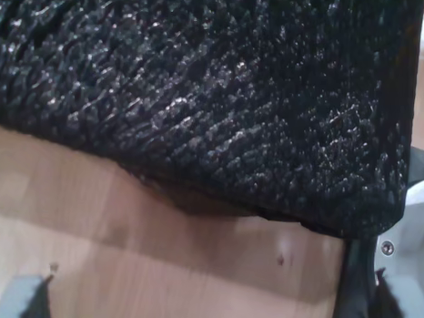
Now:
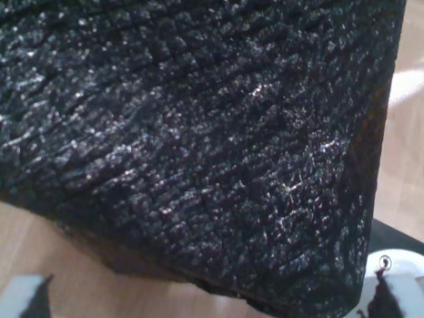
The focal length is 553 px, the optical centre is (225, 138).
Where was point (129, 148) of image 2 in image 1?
[185, 99]
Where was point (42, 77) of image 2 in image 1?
[108, 48]
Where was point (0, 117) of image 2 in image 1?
[78, 84]
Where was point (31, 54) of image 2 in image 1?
[97, 29]
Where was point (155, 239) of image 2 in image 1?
[215, 174]
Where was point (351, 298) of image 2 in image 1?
[395, 213]
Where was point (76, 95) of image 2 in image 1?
[137, 59]
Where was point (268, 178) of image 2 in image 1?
[308, 114]
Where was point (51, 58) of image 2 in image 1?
[113, 31]
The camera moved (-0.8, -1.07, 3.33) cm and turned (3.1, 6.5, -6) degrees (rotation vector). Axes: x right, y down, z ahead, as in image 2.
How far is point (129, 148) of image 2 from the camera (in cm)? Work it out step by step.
Match in image 1: (185, 99)
Lens distortion: small
Without the rotation = (185, 99) rotated by (-3.1, -6.5, 6) degrees = (124, 121)
Disparity in y = 121 - 148 = -27 px
Pixels from centre = 121 - 138 = -17 px
Depth = (focal length · move down - pixels from centre · move ahead) / disparity = (553 · (-1.07) - (-17) · 3.33) / (-27) = (-591.71 - (-56.61)) / (-27) = -535.1 / (-27) = 19.8 cm
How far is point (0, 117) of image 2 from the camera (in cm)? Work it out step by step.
Match in image 1: (78, 84)
Lens distortion: small
Without the rotation = (78, 84) rotated by (-3.1, -6.5, 6) degrees = (15, 94)
Disparity in y = 94 - 117 = -23 px
Pixels from centre = 94 - 138 = -44 px
Depth = (focal length · move down - pixels from centre · move ahead) / disparity = (553 · (-1.07) - (-44) · 3.33) / (-23) = (-591.71 - (-146.52)) / (-23) = -445.19 / (-23) = 19.4 cm
